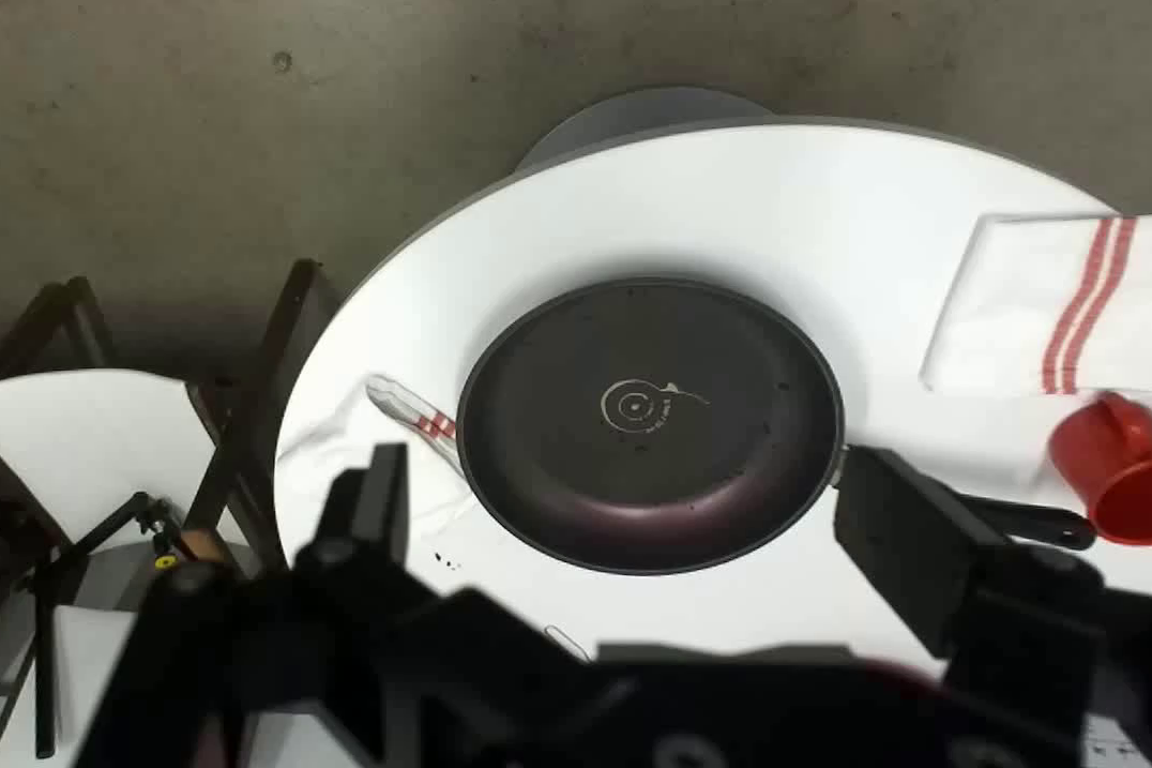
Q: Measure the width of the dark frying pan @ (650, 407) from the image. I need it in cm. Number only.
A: 32.1
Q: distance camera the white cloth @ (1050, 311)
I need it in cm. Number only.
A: 59.1
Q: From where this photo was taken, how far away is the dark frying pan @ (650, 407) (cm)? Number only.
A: 71.1
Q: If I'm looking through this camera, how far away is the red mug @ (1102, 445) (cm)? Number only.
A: 61.7
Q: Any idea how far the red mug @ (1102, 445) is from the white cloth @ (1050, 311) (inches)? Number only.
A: 4.8
